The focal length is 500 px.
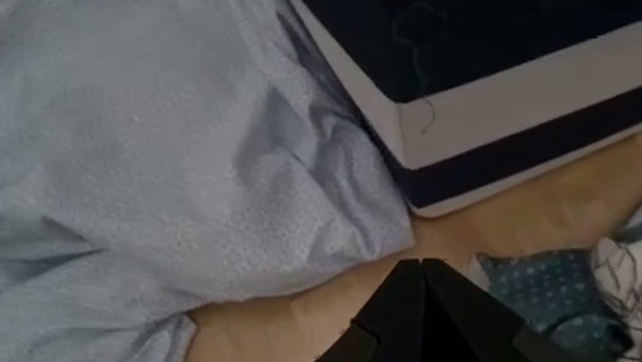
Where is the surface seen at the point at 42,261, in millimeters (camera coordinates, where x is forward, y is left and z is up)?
(310, 163, -48)

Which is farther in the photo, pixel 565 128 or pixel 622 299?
pixel 565 128

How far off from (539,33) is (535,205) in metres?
0.193

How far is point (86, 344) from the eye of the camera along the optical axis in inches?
11.43

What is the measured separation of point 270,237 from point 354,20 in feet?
0.465

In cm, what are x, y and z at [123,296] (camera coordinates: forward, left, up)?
(29.4, 11.1, -6.6)

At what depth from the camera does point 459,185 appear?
0.909 ft

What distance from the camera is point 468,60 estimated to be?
0.160 m

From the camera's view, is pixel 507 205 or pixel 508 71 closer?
pixel 508 71

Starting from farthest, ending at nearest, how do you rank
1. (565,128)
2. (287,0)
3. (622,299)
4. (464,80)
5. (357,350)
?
(287,0)
(565,128)
(622,299)
(464,80)
(357,350)

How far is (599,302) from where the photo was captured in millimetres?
223

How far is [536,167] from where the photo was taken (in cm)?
29.7

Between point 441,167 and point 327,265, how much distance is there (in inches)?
3.45

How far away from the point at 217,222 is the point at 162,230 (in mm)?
28

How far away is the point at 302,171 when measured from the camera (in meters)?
0.301

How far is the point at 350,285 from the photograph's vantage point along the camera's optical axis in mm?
316

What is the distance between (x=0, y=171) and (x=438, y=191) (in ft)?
0.767

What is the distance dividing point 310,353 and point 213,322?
0.214 feet

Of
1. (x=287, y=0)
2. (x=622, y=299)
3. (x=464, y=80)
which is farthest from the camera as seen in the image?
(x=287, y=0)

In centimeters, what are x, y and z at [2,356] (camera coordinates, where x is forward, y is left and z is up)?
(28.6, 17.3, -9.6)

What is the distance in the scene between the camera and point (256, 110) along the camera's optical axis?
0.319 m

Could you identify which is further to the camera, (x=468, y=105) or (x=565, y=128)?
(x=565, y=128)

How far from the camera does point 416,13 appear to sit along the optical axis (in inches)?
5.19
